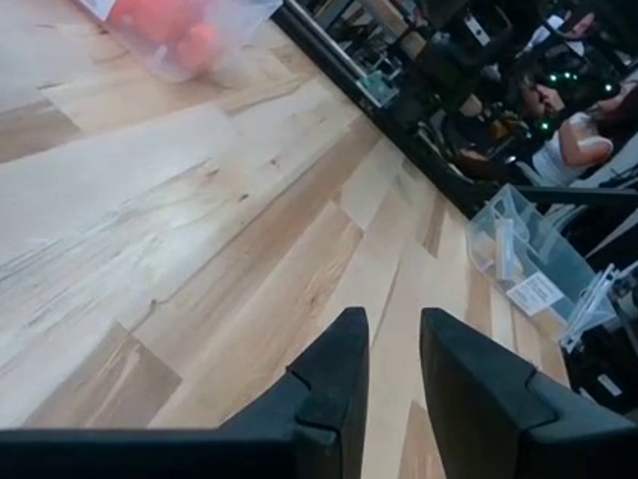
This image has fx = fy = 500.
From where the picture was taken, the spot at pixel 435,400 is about 9.1cm away.
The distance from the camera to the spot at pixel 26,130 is 26.9cm.
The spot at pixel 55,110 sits 29.5cm from the camera.
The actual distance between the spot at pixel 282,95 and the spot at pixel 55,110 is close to 28.9cm.
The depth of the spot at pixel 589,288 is 69.3cm.
